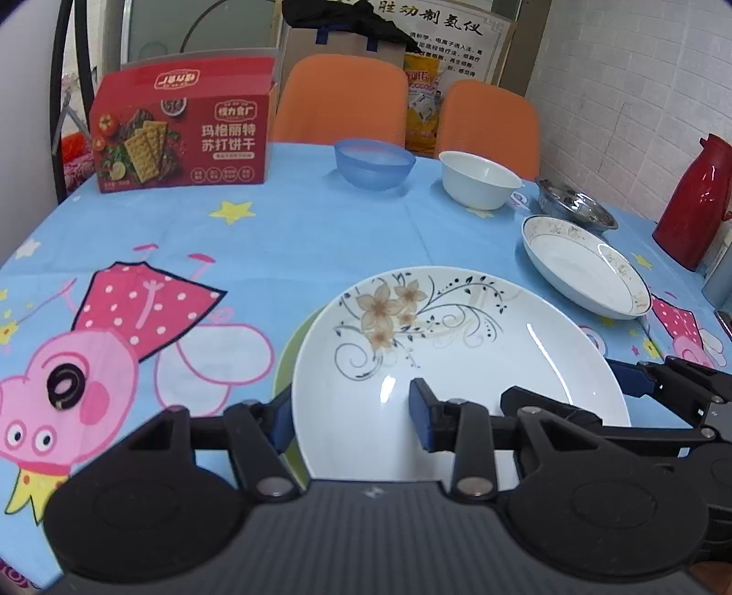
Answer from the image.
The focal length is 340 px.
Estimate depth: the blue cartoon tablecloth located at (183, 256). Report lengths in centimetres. 25.2 centimetres.
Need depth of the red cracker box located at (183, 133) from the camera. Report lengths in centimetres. 30.0 centimetres.
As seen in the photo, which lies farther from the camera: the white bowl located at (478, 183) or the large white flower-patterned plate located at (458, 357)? The white bowl.
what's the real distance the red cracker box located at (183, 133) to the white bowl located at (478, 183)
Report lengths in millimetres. 347 millimetres.
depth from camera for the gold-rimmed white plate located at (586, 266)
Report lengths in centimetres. 36.6 centimetres.
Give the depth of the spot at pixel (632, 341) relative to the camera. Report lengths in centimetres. 27.7 centimetres.
